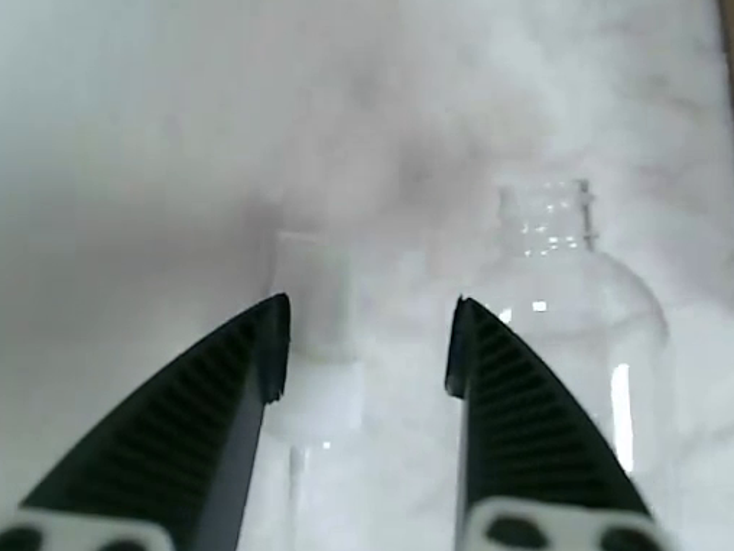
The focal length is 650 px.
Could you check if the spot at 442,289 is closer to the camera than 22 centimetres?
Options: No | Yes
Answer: Yes
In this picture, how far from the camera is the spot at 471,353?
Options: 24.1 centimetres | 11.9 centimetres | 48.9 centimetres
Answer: 11.9 centimetres
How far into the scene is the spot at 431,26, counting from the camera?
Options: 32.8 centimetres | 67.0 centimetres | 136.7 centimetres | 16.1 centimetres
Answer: 16.1 centimetres
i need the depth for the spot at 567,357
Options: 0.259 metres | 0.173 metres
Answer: 0.173 metres
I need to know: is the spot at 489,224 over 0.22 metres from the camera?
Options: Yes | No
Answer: No
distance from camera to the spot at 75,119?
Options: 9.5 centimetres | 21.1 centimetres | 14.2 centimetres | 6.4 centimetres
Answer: 14.2 centimetres
